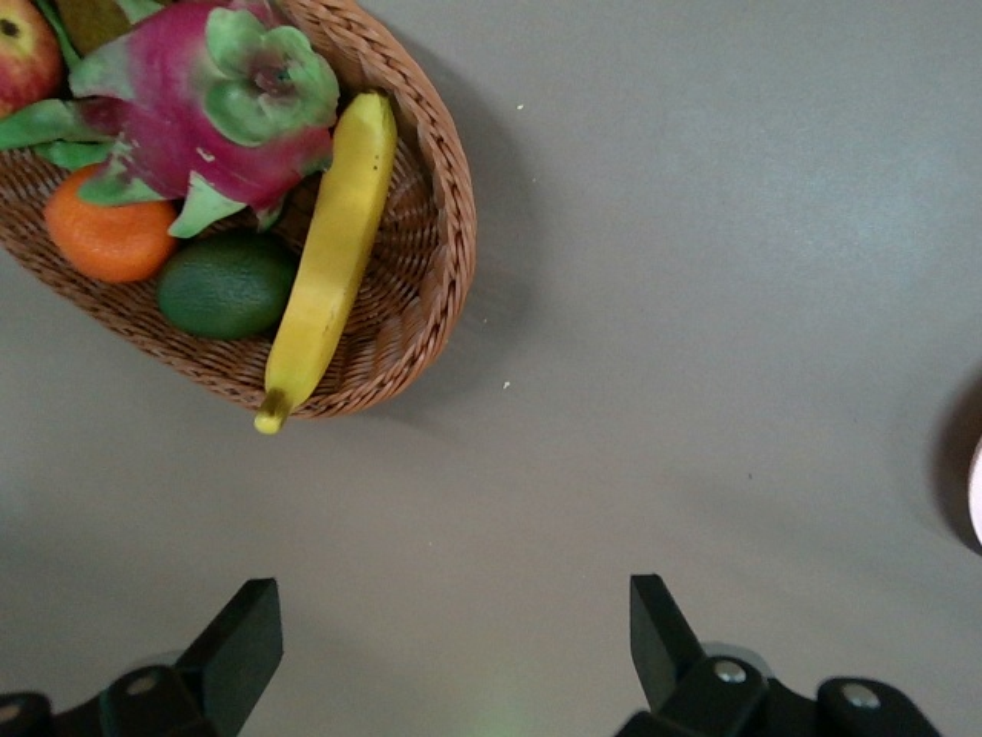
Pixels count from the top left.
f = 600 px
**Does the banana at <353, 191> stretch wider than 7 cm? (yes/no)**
no

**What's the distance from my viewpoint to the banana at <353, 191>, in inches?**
12.8

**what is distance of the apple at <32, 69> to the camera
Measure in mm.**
311

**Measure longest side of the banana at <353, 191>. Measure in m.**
0.185

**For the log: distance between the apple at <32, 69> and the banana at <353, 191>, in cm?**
17.7

